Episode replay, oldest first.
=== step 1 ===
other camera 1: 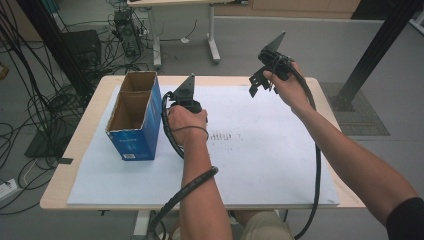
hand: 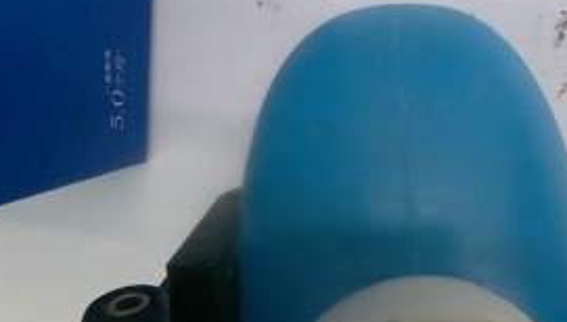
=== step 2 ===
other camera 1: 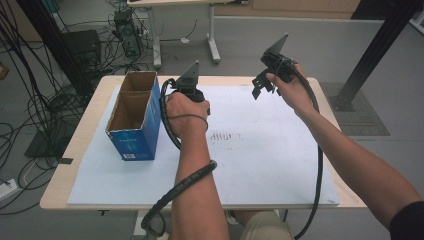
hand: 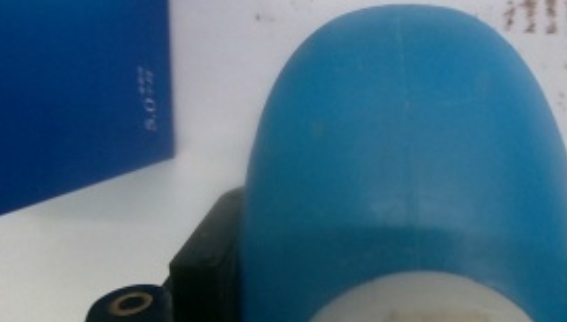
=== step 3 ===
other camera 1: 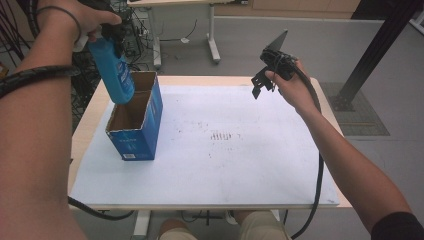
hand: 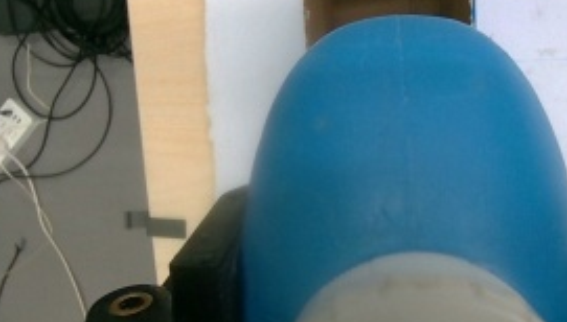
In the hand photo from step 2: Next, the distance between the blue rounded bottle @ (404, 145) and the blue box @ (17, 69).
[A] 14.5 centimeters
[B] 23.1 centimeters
[A]
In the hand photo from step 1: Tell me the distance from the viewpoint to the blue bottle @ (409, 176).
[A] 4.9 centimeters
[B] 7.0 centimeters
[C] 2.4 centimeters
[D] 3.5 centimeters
[B]
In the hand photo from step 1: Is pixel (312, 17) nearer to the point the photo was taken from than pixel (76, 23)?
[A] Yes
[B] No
[B]
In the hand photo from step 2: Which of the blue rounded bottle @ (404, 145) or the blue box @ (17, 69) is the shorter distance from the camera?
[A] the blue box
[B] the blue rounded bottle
[B]
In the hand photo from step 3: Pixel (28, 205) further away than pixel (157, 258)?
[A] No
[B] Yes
[B]
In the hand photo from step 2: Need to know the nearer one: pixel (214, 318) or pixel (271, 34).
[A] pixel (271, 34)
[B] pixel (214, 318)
[B]
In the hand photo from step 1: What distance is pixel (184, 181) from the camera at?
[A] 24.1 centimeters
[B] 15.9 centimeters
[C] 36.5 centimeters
[A]
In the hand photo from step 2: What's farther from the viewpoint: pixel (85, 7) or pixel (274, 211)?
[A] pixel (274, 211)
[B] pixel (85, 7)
[B]
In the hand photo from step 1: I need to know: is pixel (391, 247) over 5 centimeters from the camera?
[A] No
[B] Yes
[B]
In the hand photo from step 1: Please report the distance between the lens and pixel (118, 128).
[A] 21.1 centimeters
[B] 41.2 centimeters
[A]
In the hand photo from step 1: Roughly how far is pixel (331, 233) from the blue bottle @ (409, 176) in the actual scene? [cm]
1.5 centimeters
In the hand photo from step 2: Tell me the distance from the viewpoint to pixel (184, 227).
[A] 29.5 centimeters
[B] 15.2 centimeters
[A]
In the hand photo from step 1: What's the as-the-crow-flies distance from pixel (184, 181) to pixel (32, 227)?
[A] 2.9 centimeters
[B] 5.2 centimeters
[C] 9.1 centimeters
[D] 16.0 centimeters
[C]
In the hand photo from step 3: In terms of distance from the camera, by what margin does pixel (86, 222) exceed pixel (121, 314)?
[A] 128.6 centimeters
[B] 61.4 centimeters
[A]
